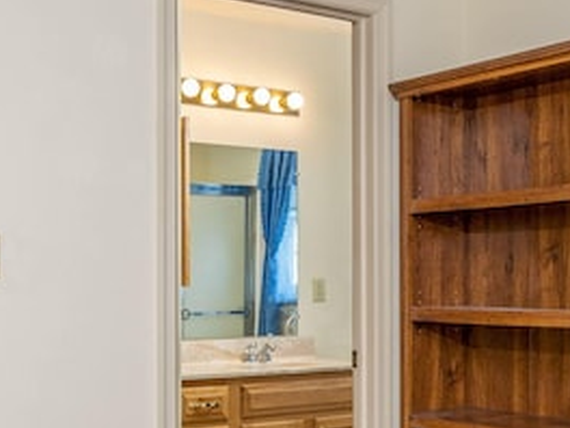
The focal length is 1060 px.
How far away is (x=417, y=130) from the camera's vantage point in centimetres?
343

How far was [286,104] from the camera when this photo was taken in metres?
5.28

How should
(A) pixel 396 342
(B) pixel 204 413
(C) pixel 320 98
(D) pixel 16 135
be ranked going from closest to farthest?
(D) pixel 16 135 < (A) pixel 396 342 < (B) pixel 204 413 < (C) pixel 320 98

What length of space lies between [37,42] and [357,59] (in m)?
1.12

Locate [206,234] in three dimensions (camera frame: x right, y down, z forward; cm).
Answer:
(-37, 10, 502)

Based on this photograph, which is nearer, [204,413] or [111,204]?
[111,204]

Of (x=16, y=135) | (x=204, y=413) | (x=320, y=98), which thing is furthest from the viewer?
(x=320, y=98)

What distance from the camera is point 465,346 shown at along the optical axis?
349 cm

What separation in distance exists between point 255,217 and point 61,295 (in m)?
2.42

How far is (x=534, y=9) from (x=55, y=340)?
5.94 feet

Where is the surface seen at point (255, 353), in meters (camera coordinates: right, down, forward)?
(-0.14, 0.67, 5.03)

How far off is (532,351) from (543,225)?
0.40 meters

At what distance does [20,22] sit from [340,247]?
2847mm

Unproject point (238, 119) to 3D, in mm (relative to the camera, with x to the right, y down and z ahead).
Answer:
(-218, -444, 5141)

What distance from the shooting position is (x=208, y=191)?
5041 mm

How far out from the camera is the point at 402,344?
341cm

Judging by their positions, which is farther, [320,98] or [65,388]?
[320,98]

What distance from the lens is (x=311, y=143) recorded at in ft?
17.6

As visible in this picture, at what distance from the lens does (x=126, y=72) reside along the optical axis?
116 inches

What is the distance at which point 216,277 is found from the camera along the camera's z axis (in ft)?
16.5

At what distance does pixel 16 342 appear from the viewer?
271cm

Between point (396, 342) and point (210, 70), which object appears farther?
point (210, 70)

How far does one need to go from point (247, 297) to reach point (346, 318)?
55cm
